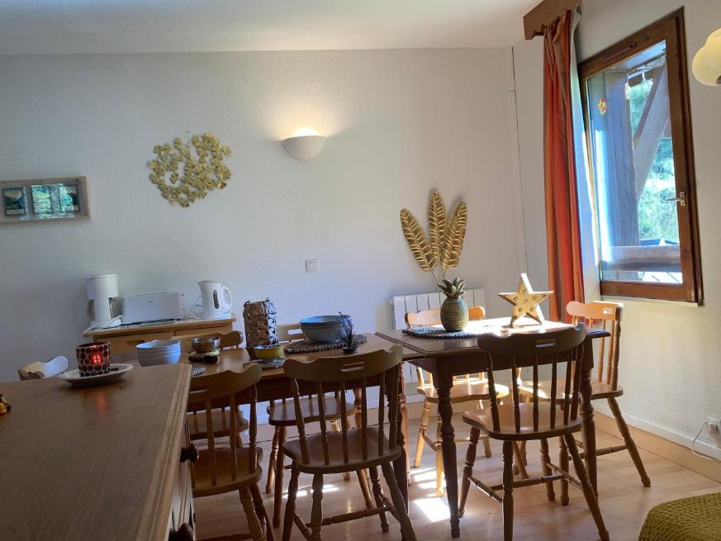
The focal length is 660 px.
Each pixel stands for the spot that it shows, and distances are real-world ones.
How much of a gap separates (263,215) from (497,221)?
171 cm

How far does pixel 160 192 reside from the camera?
14.3ft

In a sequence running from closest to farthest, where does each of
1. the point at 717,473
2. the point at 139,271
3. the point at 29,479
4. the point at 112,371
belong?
the point at 29,479 → the point at 112,371 → the point at 717,473 → the point at 139,271

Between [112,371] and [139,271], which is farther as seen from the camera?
[139,271]

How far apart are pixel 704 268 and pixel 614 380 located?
673 millimetres

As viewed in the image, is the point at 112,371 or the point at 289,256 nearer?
the point at 112,371

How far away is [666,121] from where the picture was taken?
11.1ft

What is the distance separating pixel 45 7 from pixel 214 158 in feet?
4.39

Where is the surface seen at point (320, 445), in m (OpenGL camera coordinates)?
(-0.16, -0.67, -2.53)

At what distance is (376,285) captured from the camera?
4.70 meters

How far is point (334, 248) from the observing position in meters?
4.64

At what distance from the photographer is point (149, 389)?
120cm

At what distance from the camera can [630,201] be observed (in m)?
3.73

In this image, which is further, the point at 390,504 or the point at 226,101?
the point at 226,101

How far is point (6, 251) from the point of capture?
419cm

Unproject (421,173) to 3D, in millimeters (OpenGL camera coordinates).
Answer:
(439, 696, -4768)

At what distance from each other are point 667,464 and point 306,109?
3.10 m

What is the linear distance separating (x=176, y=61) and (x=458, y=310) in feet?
8.82

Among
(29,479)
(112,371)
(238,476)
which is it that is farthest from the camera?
(238,476)

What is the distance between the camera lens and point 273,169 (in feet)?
14.9

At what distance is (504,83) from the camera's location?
16.0ft

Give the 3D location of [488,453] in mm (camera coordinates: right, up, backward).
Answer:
(694, -994, -3592)

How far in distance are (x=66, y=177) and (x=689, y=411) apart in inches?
153
